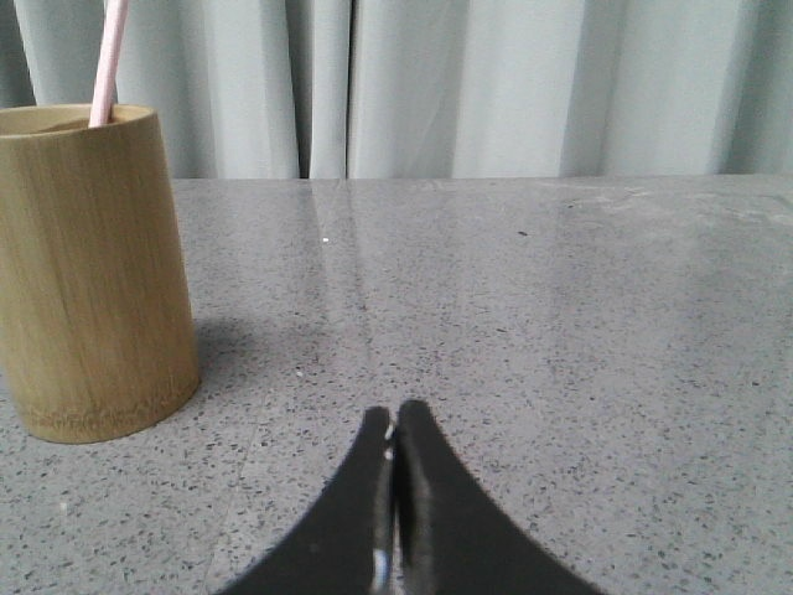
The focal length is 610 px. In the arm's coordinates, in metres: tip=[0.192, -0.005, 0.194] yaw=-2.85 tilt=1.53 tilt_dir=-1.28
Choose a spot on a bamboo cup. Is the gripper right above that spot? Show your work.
Bamboo cup: at (93, 265)
Where the gripper would land: below the picture
Gap right in the picture ≈ -0.116 m
Gap up in the picture ≈ 0.118 m
Picture right, in the arm's axes = (cos(yaw), sin(yaw)) = (cos(-2.85), sin(-2.85)) = (-0.958, -0.287)
Picture up, in the arm's axes = (-sin(yaw), cos(yaw)) = (0.287, -0.958)
Move = gap right * picture right + gap up * picture up = -0.116 * (-0.958, -0.287) + 0.118 * (0.287, -0.958) = (0.145, -0.080) m
New position = tip + move = (0.192, -0.005) + (0.145, -0.080) = (0.337, -0.085) m
Distance to move = sqrt(0.145^2 + (-0.080)^2) = 0.166 m
Lined up (within 0.02 m)? 0.166 >= 0.02, so no
